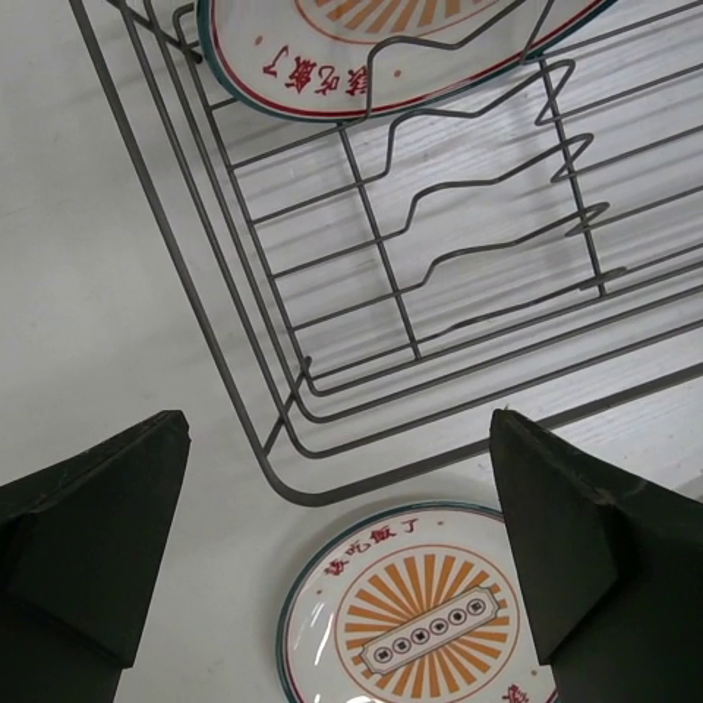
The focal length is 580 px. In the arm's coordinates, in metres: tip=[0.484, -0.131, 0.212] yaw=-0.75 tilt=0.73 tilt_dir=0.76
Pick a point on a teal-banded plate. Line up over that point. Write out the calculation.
Teal-banded plate: at (292, 57)
Spot straight below the gripper: (329, 335)
Gap right in the image ≈ -0.015 m
Gap up in the image ≈ 0.127 m
Image right, in the arm's axes = (cos(yaw), sin(yaw)) = (cos(-0.75), sin(-0.75)) = (0.732, -0.682)
Image up, in the arm's axes = (-sin(yaw), cos(yaw)) = (0.682, 0.732)
Move = gap right × image right + gap up × image up = -0.015 × (0.732, -0.682) + 0.127 × (0.682, 0.732) = (0.076, 0.103) m
Goal = tip + move = (0.484, -0.131) + (0.076, 0.103) = (0.560, -0.028) m
Distance to move = √(0.076² + 0.103²) = 0.128 m
Lined up to begin with (within 0.02 m)? 0.128 ≥ 0.02, so no
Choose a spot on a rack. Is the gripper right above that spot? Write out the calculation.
Rack: at (627, 196)
Spot straight below the gripper: (329, 335)
Gap right in the image ≈ 0.174 m
Gap up in the image ≈ 0.080 m
Image right, in the arm's axes = (cos(yaw), sin(yaw)) = (cos(-0.75), sin(-0.75)) = (0.732, -0.682)
Image up, in the arm's axes = (-sin(yaw), cos(yaw)) = (0.682, 0.732)
Move = gap right × image right + gap up × image up = 0.174 × (0.732, -0.682) + 0.080 × (0.682, 0.732) = (0.182, -0.060) m
Goal = tip + move = (0.484, -0.131) + (0.182, -0.060) = (0.666, -0.191) m
Distance to move = √(0.182² + (-0.060)²) = 0.192 m
Lined up (within 0.02 m)? 0.192 ≥ 0.02, so no
